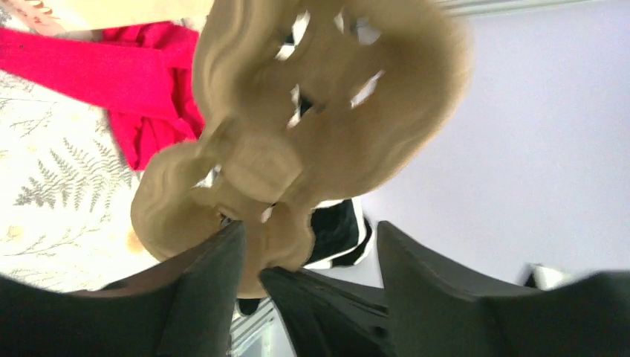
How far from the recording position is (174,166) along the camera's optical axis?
17.7cm

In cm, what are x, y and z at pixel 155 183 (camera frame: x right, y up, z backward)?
(-9.4, -0.1, -18.5)

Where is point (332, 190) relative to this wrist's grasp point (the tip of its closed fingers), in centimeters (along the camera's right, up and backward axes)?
(1.0, 1.4, -1.9)

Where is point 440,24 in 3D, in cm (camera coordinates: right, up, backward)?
(4.7, 5.9, -11.9)

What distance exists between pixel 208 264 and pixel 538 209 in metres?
0.798

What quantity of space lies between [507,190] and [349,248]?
1.247 ft

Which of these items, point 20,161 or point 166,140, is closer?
point 20,161

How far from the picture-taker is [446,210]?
0.763m

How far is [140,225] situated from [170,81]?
34.6cm

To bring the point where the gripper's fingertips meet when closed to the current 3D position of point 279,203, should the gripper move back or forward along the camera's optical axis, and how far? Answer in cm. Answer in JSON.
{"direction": "forward", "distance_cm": 2.8}

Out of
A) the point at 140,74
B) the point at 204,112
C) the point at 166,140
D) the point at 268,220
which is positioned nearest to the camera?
the point at 204,112

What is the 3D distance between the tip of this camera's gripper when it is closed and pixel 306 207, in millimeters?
28

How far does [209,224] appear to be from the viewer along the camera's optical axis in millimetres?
198

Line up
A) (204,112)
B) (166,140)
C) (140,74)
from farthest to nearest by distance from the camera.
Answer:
(166,140) → (140,74) → (204,112)

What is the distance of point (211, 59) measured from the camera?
0.144 m

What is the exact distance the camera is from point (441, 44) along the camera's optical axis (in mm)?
122

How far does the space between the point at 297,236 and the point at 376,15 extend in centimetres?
12.2

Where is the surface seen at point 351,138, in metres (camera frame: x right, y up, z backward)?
(0.017, 0.021, -0.157)

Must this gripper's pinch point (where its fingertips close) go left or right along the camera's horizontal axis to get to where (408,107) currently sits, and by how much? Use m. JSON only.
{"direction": "right", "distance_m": 0.043}

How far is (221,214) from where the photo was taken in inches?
7.51

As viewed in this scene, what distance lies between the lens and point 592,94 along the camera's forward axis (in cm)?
65.7

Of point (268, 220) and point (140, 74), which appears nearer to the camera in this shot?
point (268, 220)

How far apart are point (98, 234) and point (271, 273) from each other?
1.107ft

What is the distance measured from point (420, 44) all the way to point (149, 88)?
16.17 inches

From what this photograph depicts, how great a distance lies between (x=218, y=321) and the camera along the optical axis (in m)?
0.106

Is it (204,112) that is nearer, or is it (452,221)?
(204,112)

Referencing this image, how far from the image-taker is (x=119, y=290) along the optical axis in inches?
2.60
